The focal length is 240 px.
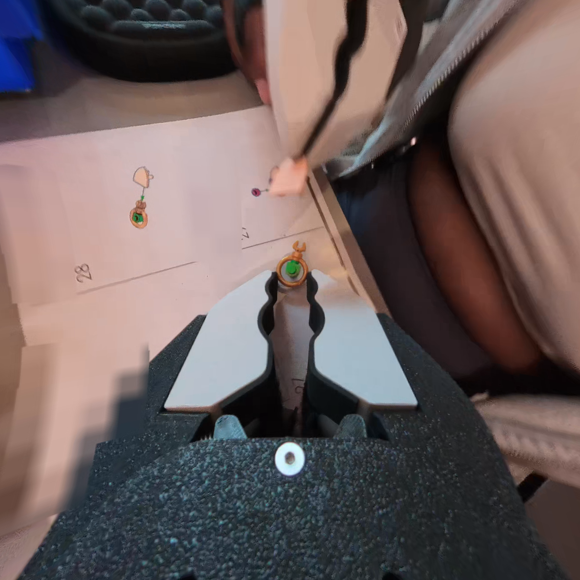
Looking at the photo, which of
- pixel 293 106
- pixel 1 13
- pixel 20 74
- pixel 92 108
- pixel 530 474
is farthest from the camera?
pixel 530 474

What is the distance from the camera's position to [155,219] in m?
0.141

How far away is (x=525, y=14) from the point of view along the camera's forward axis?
0.443 feet

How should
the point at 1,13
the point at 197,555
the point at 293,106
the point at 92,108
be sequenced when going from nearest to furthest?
1. the point at 197,555
2. the point at 293,106
3. the point at 1,13
4. the point at 92,108

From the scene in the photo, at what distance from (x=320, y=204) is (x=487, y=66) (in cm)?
12.9

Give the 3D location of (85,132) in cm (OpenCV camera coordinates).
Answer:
(-12.1, -9.4, 14.5)

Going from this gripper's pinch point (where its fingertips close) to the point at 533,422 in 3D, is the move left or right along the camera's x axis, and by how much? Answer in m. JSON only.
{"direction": "right", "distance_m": 0.176}

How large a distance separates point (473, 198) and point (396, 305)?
0.102 metres

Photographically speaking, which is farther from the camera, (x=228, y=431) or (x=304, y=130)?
(x=304, y=130)

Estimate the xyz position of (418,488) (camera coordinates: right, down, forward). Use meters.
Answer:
(0.024, 0.037, 0.045)

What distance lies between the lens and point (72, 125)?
144 mm

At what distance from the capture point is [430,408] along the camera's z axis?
0.204ft

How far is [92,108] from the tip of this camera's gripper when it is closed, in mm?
158

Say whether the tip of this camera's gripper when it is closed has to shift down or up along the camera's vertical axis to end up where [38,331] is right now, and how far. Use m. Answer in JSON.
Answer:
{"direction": "down", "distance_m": 0.029}

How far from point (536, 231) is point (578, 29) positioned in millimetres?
98

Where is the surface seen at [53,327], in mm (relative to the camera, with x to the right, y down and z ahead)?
(-115, 18, 119)

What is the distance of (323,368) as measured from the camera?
7.3 cm

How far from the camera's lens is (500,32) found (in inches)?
5.65

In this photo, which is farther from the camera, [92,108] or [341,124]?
[92,108]

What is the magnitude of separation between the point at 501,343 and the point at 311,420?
0.554 feet

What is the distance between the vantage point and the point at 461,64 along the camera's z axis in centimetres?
15.7

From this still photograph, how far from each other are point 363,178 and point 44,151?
269 mm

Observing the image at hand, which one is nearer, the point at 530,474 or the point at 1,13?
the point at 1,13

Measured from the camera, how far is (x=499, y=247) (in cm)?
17.6

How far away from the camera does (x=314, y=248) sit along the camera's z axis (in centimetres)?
15.8

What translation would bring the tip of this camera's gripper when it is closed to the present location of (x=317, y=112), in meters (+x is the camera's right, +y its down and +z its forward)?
(0.009, -0.052, -0.060)

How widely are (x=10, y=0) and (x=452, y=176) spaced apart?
27.0 centimetres
